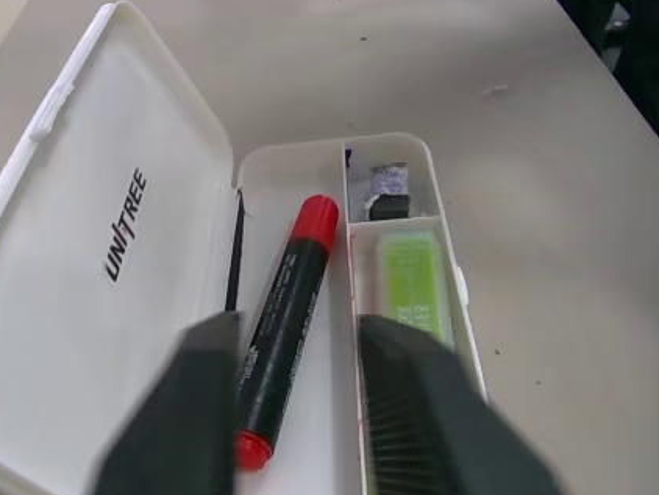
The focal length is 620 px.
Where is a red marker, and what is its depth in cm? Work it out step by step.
Pixel: (283, 319)
Edge pixels: (257, 325), (305, 339)
Apparent span = √((305 - 257)² + (339 - 325)²) = 50 px
Real span ≈ 1.8 cm
Depth = focal length × real span / apparent span = 620 × 1.8 / 50 = 22.3 cm
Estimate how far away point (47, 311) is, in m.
0.162
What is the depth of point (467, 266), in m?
0.248
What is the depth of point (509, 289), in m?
0.236
